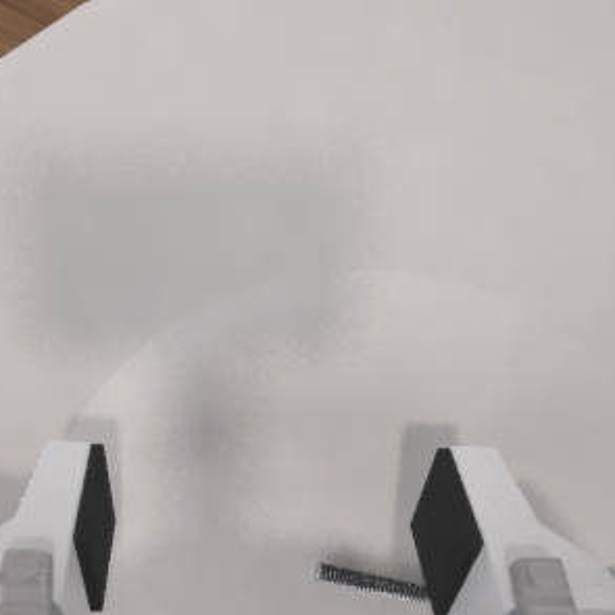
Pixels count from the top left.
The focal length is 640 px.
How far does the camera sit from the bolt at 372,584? About 0.134m from the camera.
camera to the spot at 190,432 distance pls Roughly 0.129m from the viewpoint.
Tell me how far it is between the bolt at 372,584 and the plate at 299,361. approx 0.051m
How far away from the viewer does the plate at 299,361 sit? I'd say 0.128m.
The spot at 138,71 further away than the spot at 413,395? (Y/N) N
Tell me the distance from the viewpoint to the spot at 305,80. Close to 0.107m.
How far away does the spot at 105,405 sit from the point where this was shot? Roughly 0.126m from the viewpoint.
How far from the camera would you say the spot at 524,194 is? I'd estimate 0.121m.
